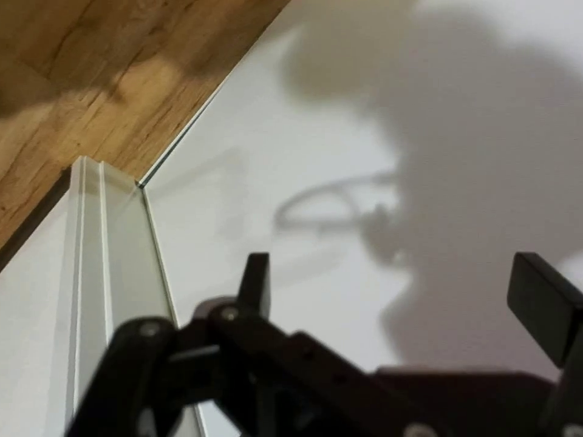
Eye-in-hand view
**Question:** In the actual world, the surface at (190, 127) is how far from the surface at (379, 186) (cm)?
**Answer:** ~78.7 centimeters

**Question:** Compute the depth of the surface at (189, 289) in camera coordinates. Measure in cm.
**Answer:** ~78.4 centimeters

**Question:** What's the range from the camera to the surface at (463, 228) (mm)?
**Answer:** ~460 millimeters

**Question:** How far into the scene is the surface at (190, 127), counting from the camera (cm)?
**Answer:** ~123.4 centimeters

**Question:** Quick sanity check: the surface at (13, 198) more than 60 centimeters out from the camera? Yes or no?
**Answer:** yes

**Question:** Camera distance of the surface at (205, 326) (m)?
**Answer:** ~0.114 meters

